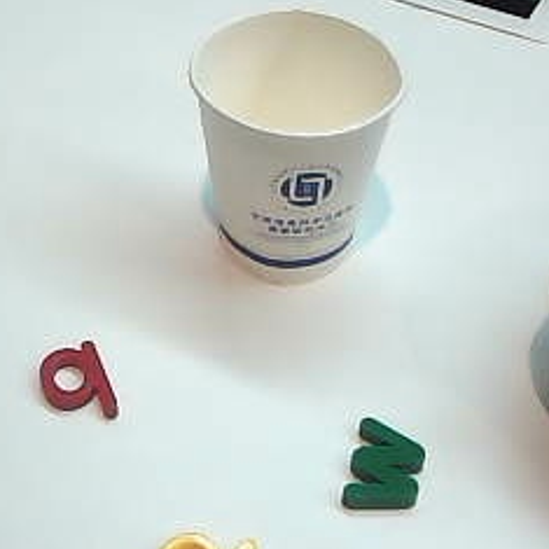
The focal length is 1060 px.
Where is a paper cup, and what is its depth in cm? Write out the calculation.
Position in the image: (295, 85)
Endpoints: (283, 13), (332, 267)
Size in the image = sqrt((332 - 283)**2 + (267 - 13)**2) = 259 px
Actual size ~ 9.9 cm
Distance = focal length * actual size / size in the image = 1060 * 9.9 / 259 = 40.5 cm
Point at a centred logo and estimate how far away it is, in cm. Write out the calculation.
Position in the image: (304, 188)
Endpoints: (276, 186), (335, 186)
Size in the image = 335 - 276 = 59 px
Actual size ~ 2.0 cm
Distance = focal length * actual size / size in the image = 1060 * 2.0 / 59 = 35.9 cm
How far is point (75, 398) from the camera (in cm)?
37.0
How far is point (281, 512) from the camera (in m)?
0.34
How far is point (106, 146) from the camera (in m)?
0.47
